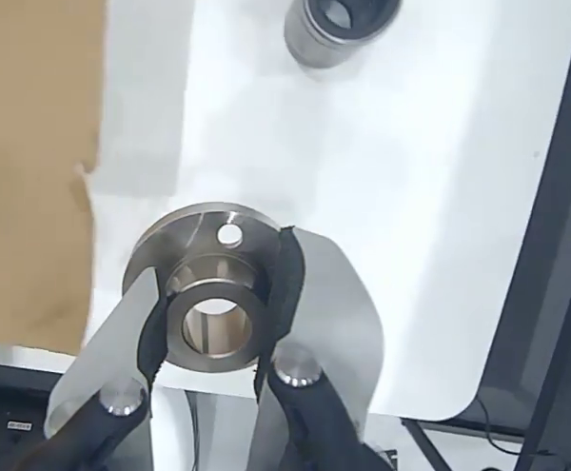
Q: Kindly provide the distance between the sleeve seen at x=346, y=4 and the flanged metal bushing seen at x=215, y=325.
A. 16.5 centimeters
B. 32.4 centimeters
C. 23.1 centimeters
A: C
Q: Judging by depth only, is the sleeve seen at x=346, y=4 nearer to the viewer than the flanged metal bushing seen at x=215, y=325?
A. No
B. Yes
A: A
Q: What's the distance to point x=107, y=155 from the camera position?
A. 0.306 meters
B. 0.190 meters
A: A
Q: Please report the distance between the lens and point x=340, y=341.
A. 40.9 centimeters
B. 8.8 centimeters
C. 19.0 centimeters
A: B
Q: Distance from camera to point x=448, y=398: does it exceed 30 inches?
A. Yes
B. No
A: B
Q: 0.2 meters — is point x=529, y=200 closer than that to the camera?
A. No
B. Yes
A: A
